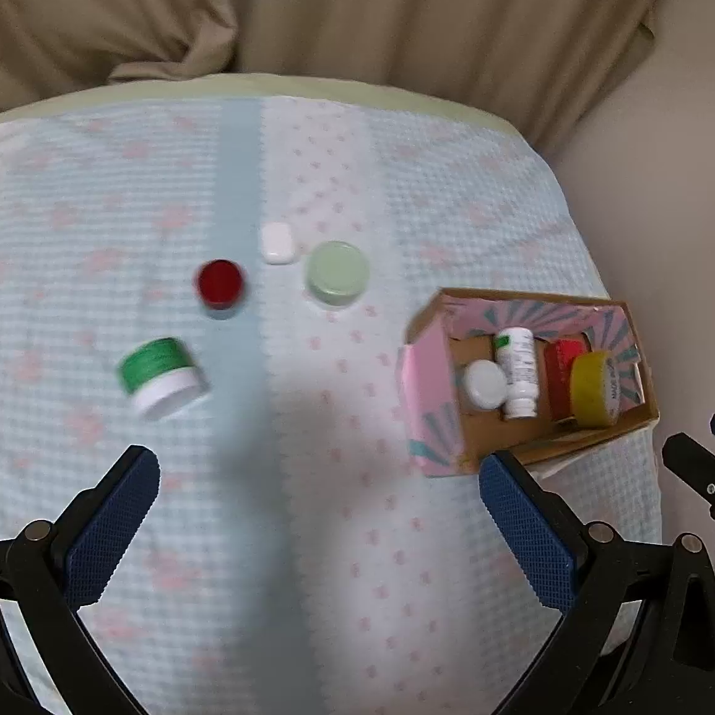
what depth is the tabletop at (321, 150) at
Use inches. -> 20.2 in
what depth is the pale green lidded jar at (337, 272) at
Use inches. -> 15.9 in
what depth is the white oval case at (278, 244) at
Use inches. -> 16.9 in
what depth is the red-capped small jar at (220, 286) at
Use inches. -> 14.7 in
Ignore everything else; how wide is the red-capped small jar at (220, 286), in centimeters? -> 5.2 cm
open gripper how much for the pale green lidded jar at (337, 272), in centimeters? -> 7.0 cm
